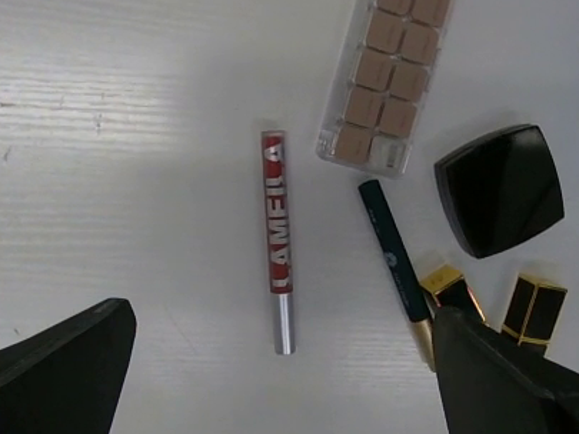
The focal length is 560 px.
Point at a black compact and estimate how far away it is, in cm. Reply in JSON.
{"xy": [499, 190], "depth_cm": 32.9}
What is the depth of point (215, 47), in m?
0.299
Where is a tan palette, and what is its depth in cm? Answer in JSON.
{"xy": [402, 14], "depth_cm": 30.3}
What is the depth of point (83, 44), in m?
0.288
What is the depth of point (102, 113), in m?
0.298
